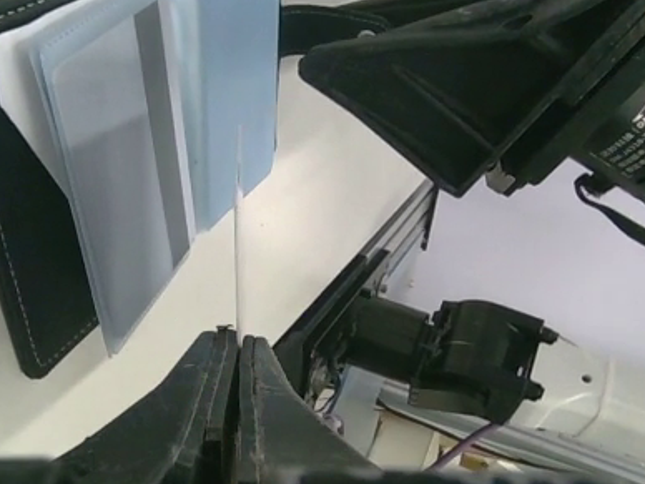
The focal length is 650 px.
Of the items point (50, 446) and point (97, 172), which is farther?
point (50, 446)

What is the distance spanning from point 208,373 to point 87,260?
7.0cm

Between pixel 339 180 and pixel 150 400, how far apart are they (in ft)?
1.104

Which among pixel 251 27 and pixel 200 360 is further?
pixel 251 27

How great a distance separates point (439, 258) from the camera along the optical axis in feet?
2.763

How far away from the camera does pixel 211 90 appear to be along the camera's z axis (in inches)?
8.40

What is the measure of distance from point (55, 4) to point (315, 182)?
0.238 m

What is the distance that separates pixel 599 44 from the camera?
23.0 centimetres

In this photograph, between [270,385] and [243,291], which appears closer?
[270,385]

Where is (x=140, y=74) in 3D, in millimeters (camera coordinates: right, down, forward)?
(-50, -46, 175)

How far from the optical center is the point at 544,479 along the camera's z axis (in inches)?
1.36

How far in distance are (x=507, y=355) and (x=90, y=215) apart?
1.270ft

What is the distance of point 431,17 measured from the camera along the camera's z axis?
25.7 cm

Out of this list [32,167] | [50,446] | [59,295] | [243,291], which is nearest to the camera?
[32,167]

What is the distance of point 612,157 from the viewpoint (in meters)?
0.263

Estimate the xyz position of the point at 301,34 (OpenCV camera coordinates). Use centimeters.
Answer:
(-0.9, -8.5, 26.9)

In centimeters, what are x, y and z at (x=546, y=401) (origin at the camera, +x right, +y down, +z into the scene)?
(15.9, 11.4, 47.4)

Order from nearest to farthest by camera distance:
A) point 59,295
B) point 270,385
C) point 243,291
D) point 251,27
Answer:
point 270,385 → point 59,295 → point 251,27 → point 243,291

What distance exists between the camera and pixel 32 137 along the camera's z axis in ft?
0.481

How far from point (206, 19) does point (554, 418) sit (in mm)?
394

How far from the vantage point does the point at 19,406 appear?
182 mm

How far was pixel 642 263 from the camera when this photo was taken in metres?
0.766
